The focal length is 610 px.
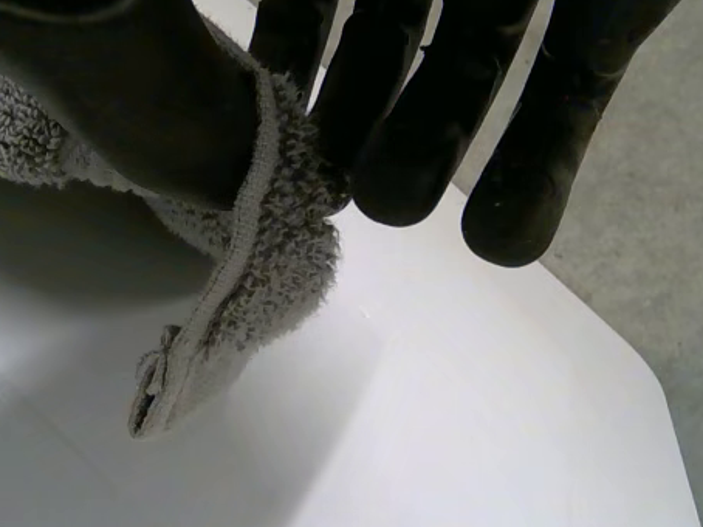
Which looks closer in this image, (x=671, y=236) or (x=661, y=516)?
(x=661, y=516)

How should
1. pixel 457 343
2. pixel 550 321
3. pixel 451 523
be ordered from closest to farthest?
1. pixel 451 523
2. pixel 457 343
3. pixel 550 321

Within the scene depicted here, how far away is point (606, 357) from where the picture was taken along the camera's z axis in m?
0.573

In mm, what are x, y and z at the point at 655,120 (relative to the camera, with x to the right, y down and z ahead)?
(288, -136, 593)

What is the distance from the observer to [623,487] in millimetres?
395

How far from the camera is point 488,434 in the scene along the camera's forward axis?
32.0cm

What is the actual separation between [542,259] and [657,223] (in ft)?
0.375

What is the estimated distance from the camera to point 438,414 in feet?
0.986

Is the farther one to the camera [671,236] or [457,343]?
[671,236]

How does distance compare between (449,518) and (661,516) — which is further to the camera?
(661,516)

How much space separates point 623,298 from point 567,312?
0.101 m

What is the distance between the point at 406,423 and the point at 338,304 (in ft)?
0.226

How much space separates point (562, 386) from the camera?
44.2 centimetres

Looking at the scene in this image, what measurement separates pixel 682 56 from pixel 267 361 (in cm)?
52.1

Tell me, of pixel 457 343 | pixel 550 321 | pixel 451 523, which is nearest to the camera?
pixel 451 523

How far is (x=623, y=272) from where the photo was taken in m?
0.645

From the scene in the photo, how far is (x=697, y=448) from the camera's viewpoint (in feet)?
2.218

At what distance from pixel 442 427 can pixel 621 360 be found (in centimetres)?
37.2

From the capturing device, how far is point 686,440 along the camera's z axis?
0.676 meters

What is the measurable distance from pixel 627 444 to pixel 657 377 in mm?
247

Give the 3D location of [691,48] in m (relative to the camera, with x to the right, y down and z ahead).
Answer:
(0.307, -0.194, 0.566)

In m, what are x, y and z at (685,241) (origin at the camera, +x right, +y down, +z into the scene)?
(0.328, -0.022, 0.618)

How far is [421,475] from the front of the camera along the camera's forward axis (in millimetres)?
259
